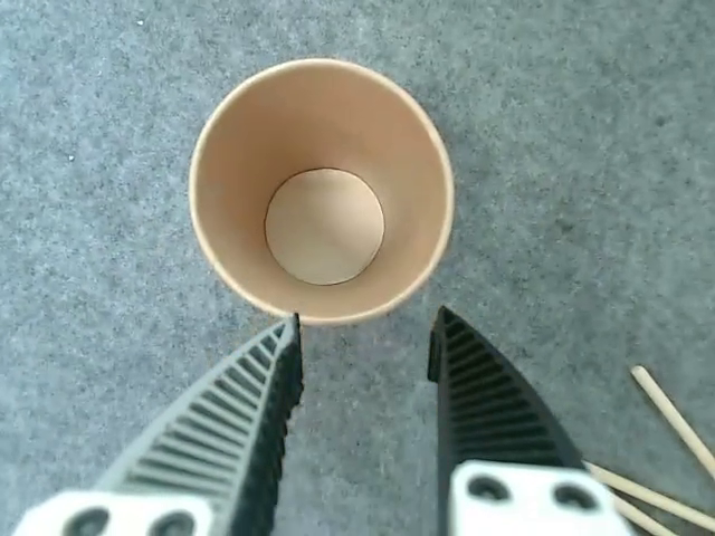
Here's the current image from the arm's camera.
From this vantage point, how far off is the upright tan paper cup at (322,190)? 22.4 centimeters
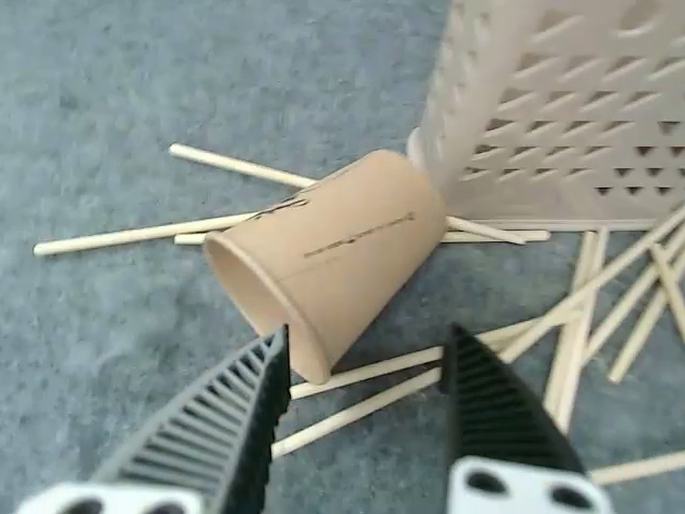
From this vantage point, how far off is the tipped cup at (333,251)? 17.5 centimeters
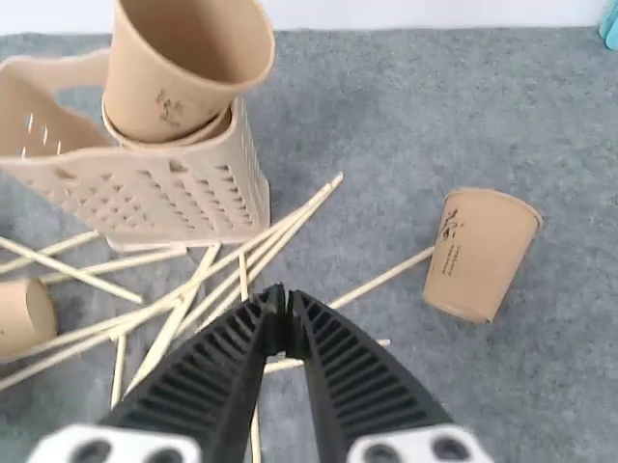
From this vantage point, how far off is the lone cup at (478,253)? 31.7 centimeters
